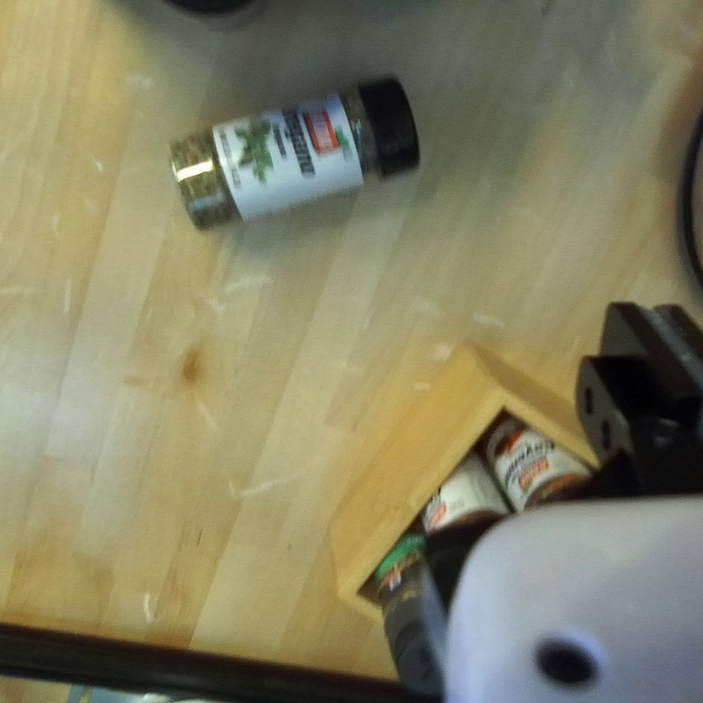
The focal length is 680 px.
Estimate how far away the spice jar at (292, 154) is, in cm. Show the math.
Actual size ≈ 10.9 cm
Endpoints: (180, 186), (413, 121)
Size in the image = √((413 − 180)² + (186 − 121)²) = 242 px
Depth = focal length × actual size / size in the image = 680 × 10.9 / 242 = 30.6 cm
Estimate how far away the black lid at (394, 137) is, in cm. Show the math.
Actual size ≈ 4.2 cm
Endpoints: (379, 80), (403, 170)
Size in the image = √((403 − 379)² + (170 − 80)²) = 93 px
Depth = focal length × actual size / size in the image = 680 × 4.2 / 93 = 30.7 cm
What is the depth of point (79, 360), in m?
0.361
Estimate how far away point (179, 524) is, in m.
0.409
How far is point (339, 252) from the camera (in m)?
0.362
